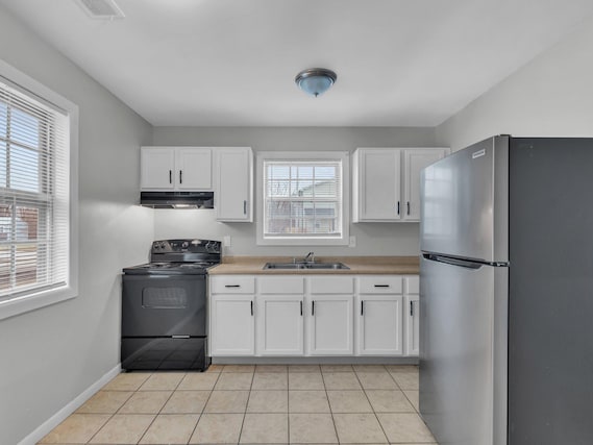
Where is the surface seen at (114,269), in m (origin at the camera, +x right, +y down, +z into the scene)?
(-1.56, 0.40, 2.65)

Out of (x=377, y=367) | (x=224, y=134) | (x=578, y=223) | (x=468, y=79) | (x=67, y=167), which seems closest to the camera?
(x=578, y=223)

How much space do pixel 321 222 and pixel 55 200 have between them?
2.45 metres

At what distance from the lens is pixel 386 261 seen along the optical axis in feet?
11.6

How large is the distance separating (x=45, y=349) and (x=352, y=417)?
1.99 metres

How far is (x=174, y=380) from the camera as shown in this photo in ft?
8.55

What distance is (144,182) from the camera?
125 inches

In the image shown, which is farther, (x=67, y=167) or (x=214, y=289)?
(x=214, y=289)

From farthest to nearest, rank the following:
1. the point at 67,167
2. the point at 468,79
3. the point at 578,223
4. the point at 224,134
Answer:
1. the point at 224,134
2. the point at 468,79
3. the point at 67,167
4. the point at 578,223

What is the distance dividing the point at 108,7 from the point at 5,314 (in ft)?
5.44

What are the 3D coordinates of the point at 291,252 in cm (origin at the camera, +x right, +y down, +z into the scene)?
(-6, 34, 353)

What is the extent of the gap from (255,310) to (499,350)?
1.95m

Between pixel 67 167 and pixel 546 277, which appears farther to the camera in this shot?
pixel 67 167

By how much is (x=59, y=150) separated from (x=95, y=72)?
67cm

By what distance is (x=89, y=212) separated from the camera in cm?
231

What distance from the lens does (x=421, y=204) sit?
6.69ft

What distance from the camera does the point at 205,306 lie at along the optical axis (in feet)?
9.27

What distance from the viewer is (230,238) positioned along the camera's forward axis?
11.5 feet

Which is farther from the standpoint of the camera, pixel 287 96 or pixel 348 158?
pixel 348 158

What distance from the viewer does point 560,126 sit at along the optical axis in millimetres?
2012

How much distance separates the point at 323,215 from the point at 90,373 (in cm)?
256

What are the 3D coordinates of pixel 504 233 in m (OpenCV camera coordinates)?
(0.86, 0.05, 1.35)

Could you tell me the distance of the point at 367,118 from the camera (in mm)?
3309
